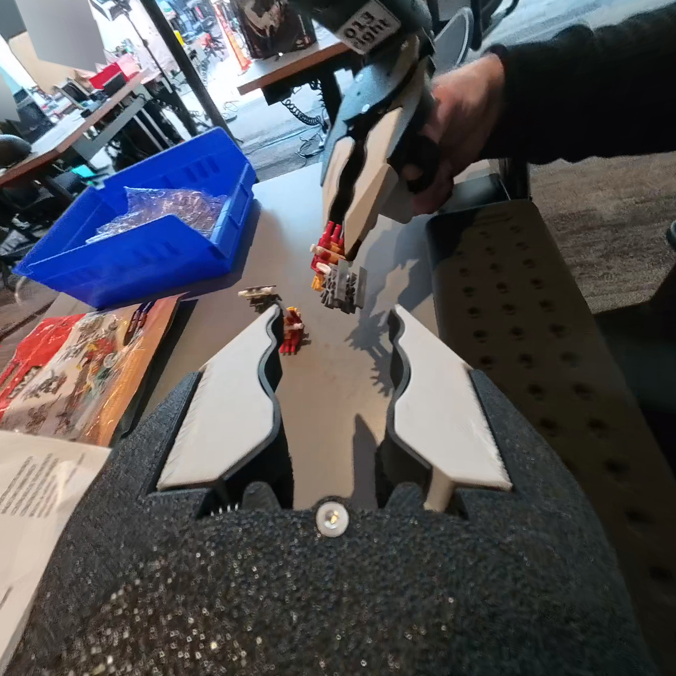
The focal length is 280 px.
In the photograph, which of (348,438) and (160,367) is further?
(160,367)

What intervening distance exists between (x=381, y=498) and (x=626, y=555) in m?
0.119

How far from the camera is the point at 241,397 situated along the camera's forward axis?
3.21 inches

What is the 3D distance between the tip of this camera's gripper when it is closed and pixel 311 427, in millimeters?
123

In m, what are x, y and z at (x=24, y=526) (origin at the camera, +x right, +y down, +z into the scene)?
(-0.150, 0.090, 0.135)

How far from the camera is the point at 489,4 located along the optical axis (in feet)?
4.250

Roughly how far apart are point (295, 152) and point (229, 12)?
11.681 feet

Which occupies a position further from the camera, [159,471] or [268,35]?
[268,35]

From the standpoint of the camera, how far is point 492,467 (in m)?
0.064

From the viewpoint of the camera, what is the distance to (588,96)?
0.226 m

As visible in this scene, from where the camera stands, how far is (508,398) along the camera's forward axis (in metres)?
0.178

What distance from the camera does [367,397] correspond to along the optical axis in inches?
9.10

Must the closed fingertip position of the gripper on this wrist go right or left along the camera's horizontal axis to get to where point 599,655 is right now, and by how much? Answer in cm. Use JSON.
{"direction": "right", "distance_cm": 3.5}

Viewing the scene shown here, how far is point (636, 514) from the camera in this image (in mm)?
134

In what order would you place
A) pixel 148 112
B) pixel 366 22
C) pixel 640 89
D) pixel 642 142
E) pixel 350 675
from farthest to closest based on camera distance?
pixel 148 112, pixel 642 142, pixel 640 89, pixel 366 22, pixel 350 675

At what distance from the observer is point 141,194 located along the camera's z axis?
1.445ft

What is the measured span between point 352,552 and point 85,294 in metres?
0.552

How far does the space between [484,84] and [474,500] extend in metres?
0.303

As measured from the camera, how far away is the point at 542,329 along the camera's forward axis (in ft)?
0.636

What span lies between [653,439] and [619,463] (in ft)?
0.074

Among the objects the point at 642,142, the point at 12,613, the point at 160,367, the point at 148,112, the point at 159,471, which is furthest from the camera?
the point at 148,112

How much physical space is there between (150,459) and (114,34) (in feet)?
11.231

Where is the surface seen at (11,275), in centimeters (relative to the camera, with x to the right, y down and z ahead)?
(-335.6, -63.9, 291.4)

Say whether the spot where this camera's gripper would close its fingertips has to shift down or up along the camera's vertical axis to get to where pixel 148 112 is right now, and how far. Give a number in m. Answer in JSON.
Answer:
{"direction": "up", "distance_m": 1.930}

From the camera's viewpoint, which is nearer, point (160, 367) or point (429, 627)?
point (429, 627)

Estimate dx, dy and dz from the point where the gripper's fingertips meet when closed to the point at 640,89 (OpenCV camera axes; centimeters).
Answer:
(23.2, -17.5, 6.6)

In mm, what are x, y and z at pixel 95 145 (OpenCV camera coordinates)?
(-1488, -1181, 1741)
